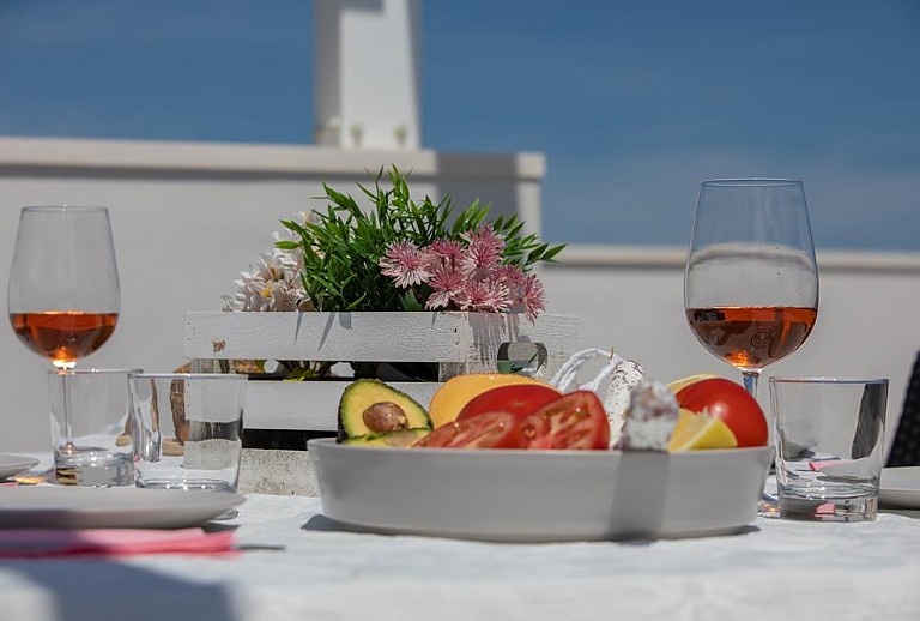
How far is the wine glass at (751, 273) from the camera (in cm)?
108.9
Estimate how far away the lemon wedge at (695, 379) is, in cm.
102.5
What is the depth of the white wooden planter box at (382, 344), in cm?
118.6
